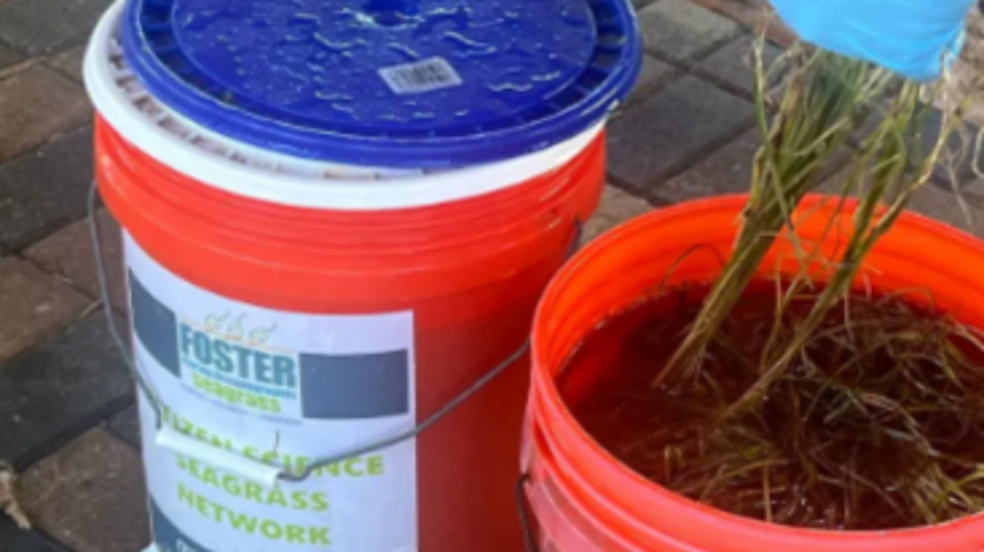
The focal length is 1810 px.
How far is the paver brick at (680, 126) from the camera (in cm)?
277.5
